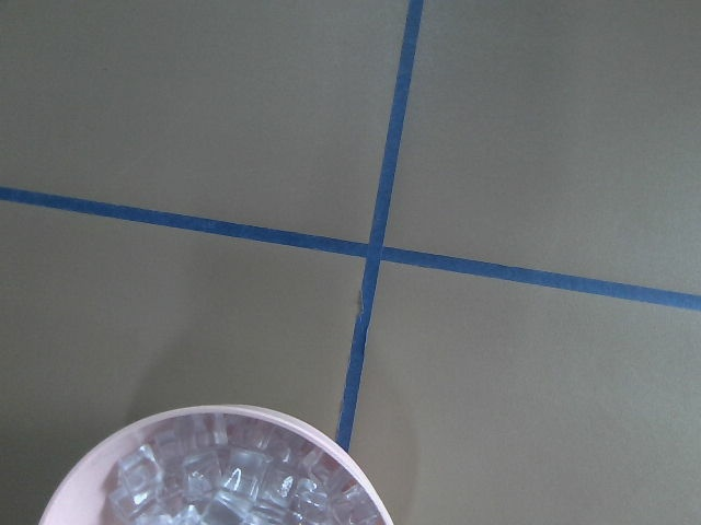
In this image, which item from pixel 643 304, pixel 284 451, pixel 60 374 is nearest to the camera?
pixel 284 451

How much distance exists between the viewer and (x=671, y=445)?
340 mm

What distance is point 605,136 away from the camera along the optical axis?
0.352 meters

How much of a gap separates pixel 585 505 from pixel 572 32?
1.076 ft

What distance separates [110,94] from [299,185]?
0.520 ft

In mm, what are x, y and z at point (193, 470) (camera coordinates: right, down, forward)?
(-94, 125, 301)

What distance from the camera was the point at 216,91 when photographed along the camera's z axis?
1.216ft

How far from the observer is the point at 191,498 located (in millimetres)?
302

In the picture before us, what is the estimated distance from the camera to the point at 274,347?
1.178ft

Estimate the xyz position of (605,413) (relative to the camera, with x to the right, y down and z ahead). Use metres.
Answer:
(0.172, 0.104, 0.343)

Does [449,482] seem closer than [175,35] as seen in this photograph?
Yes

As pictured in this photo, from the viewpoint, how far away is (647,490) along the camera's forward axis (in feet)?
1.113

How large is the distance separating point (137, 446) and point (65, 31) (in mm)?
308

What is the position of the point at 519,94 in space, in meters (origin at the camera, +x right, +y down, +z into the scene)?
(0.118, -0.117, 0.357)

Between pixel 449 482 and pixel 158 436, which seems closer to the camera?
pixel 158 436

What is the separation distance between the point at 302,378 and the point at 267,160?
0.520 feet

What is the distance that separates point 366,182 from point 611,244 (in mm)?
175

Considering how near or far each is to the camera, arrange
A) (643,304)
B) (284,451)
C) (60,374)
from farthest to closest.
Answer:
(60,374)
(643,304)
(284,451)

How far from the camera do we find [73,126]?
0.376 m

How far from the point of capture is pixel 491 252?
13.90 inches

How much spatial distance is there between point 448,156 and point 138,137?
226 mm

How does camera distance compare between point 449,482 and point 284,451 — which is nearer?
point 284,451

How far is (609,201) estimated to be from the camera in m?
0.350
